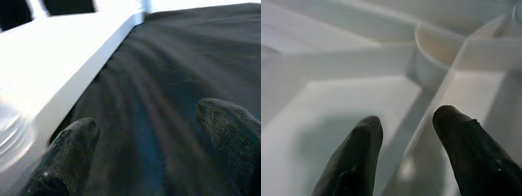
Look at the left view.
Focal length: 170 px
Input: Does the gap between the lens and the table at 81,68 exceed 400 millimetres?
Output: No
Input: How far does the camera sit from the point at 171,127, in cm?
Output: 15.0 centimetres or so.
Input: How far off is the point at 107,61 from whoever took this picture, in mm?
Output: It's 293 millimetres away.
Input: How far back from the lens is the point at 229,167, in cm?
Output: The depth is 7.5 centimetres.
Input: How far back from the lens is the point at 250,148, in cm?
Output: Its depth is about 6.2 centimetres.
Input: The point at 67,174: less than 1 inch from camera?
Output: No
